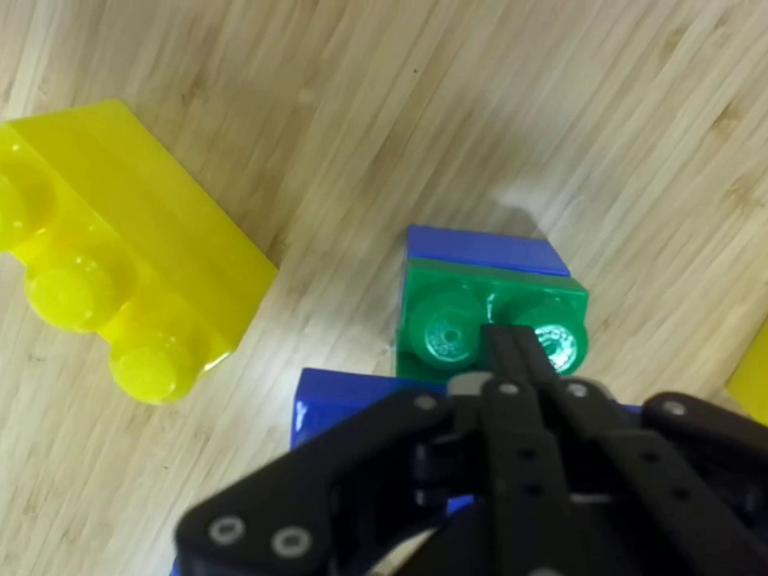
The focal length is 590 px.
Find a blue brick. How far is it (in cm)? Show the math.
Position in the image: (482, 249)
Edges: (406, 240), (561, 259)
Size in pixels = √((561 - 406)² + (259 - 240)²) = 156 px
True size ≈ 6.3 cm
Depth = focal length · true size / size in pixels = 590 · 6.3 / 156 = 23.8 cm
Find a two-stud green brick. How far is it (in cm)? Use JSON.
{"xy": [460, 297], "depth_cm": 19.8}
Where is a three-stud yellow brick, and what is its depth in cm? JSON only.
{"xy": [69, 195], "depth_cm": 17.5}
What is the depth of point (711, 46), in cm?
23.0
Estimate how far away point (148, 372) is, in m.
0.176
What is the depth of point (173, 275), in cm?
19.1
